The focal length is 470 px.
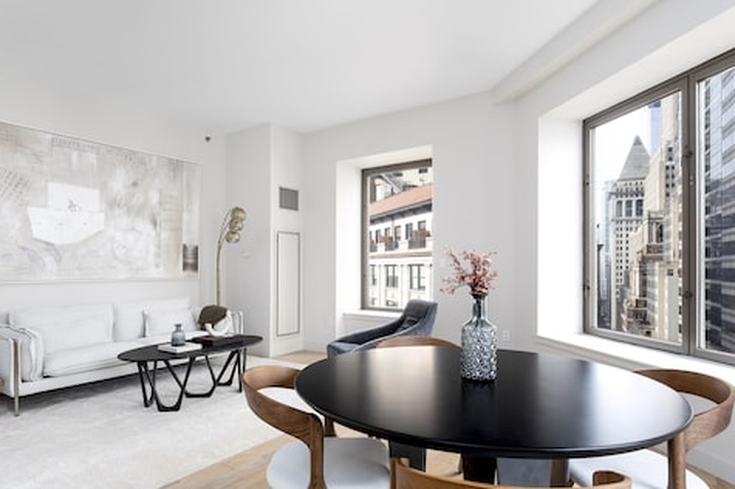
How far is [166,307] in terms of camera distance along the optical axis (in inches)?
207

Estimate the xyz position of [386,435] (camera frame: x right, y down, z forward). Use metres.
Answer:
(0.05, 0.53, 1.28)

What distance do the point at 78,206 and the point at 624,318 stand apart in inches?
214

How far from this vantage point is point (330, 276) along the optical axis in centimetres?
622

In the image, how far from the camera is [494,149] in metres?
5.10

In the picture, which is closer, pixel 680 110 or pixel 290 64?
pixel 680 110

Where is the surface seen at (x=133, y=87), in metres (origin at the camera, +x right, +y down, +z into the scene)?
(-2.45, -1.63, 4.78)

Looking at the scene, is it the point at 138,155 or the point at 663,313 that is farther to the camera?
the point at 138,155

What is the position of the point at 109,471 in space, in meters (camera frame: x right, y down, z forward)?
(-1.54, 1.35, 2.63)

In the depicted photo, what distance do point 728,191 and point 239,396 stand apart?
4.13 m

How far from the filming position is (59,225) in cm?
462

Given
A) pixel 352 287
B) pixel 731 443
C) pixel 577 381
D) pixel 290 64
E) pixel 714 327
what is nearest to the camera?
pixel 577 381

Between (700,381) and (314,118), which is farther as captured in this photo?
(314,118)

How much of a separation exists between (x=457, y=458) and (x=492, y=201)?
2886 mm

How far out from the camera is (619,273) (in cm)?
427

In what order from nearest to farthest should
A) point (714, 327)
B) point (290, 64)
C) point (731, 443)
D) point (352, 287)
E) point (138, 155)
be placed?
point (731, 443) → point (714, 327) → point (290, 64) → point (138, 155) → point (352, 287)

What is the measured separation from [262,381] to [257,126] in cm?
483

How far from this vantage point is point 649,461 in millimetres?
1808

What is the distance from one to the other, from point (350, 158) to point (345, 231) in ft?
3.22

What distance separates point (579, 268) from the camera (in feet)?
15.5

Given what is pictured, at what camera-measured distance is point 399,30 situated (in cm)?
374

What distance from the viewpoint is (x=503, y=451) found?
1.16 meters

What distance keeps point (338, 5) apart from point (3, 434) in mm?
3912
